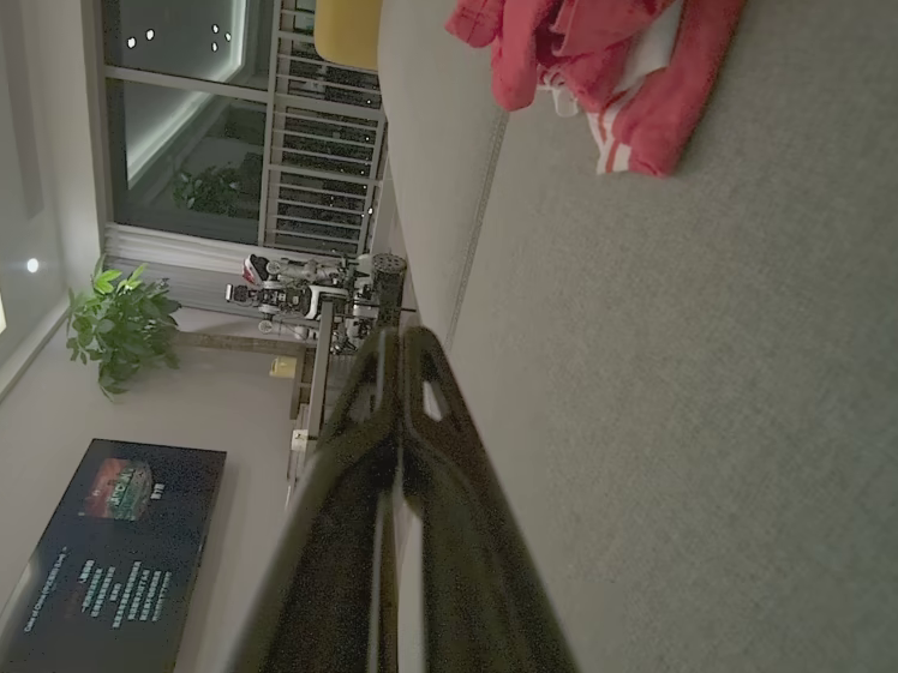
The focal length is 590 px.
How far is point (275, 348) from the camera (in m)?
3.932
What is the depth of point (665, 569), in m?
0.201
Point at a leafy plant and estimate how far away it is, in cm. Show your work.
Position in the image: (123, 326)
Opposite edges: (121, 393), (124, 276)
Apparent size = √((124 - 121)² + (393 - 276)²) = 117 px
Real size ≈ 74.0 cm
Distance from the camera = focal length × real size / apparent size = 590 × 74.0 / 117 = 373.2 cm
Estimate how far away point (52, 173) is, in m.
3.712
